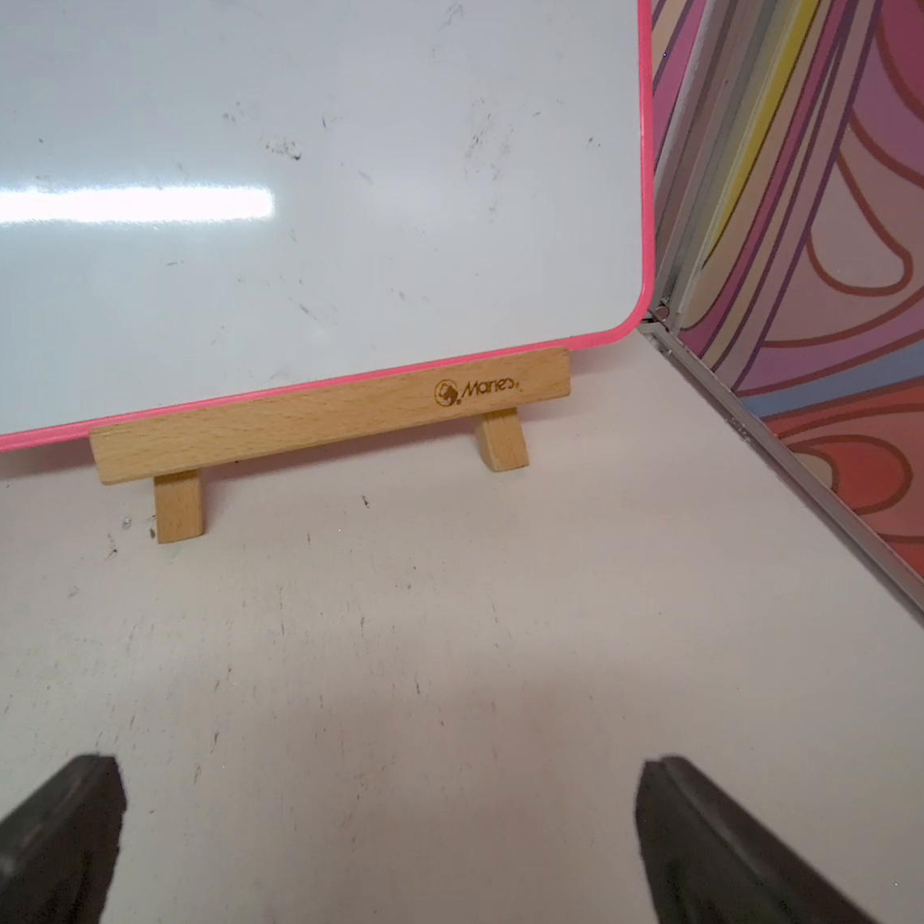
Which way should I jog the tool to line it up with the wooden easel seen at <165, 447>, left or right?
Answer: Left, I think.
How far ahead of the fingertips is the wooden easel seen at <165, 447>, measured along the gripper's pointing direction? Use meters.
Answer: Something like 0.12 m.
